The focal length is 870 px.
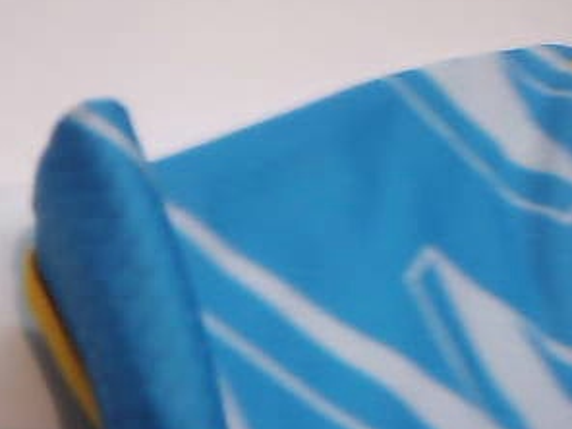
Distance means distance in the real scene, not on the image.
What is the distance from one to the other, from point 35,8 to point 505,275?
0.343 feet

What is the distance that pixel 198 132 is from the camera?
0.156 metres

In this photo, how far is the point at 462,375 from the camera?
16.2cm

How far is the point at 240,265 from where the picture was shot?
14.6 centimetres

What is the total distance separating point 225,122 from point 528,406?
0.262 ft

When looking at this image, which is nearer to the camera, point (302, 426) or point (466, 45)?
point (302, 426)

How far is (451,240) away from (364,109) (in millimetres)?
33

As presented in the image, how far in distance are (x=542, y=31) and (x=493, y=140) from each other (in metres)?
0.055

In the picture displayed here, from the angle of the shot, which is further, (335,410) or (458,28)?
(458,28)

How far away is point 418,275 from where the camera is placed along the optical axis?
16.8 cm

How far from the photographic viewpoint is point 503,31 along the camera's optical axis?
0.757 ft

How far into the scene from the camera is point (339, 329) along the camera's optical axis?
15.0 cm

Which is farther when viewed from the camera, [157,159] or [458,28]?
[458,28]

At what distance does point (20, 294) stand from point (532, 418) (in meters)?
0.099

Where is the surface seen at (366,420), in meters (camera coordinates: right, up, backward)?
(0.013, -0.035, -0.145)

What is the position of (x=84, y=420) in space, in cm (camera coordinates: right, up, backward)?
(-2.8, -2.9, -12.1)

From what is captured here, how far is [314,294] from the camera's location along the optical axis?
0.151m

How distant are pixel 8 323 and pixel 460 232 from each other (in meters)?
0.096

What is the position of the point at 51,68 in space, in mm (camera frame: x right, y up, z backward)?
(-38, 23, -145)

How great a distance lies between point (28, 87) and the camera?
0.141 meters

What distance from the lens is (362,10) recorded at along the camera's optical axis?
20.0 centimetres
